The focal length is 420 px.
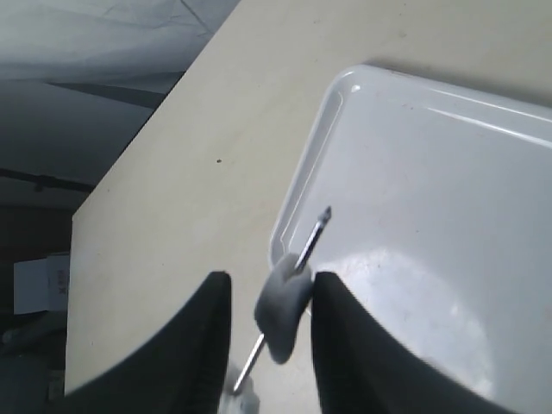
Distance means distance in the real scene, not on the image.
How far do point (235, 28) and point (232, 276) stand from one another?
30.2 cm

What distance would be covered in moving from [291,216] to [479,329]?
18.1cm

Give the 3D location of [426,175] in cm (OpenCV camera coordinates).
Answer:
(10.0, -0.9, 28.1)

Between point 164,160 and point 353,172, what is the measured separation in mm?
384

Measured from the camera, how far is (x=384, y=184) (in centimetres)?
30.7

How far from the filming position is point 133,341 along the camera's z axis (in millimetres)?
635

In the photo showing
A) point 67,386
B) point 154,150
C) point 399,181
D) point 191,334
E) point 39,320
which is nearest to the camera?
point 191,334

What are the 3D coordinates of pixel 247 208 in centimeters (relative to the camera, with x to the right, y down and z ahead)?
(-2.9, 2.0, 44.8)

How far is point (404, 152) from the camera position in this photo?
296mm

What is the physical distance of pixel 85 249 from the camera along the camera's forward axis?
0.909 meters

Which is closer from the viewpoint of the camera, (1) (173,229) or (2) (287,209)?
(2) (287,209)

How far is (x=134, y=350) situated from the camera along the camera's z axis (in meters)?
0.626

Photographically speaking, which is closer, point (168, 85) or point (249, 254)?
point (249, 254)

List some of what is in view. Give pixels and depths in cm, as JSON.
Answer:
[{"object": "tray", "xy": [431, 216], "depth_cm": 27.3}]

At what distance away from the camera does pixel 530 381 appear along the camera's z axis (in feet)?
0.715

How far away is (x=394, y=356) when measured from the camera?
77mm

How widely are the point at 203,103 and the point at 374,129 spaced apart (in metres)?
0.303

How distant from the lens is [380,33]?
33.4 centimetres
